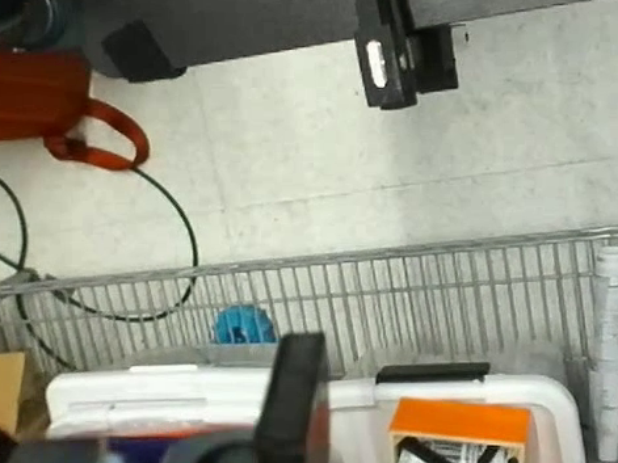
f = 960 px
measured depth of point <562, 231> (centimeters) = 119.6
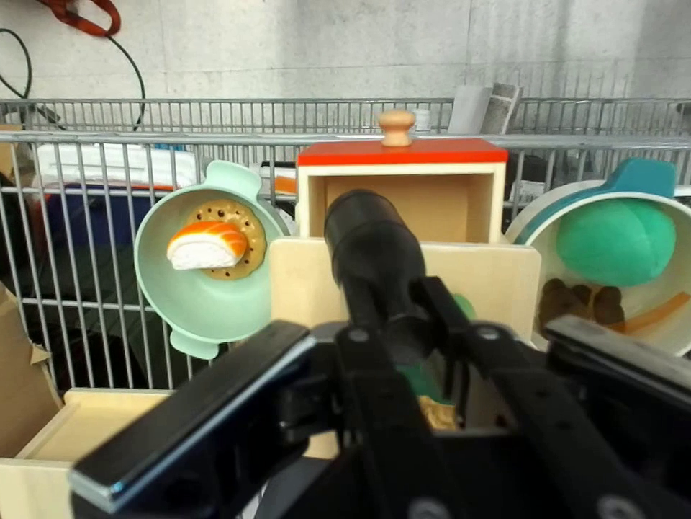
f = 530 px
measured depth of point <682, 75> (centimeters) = 101.2
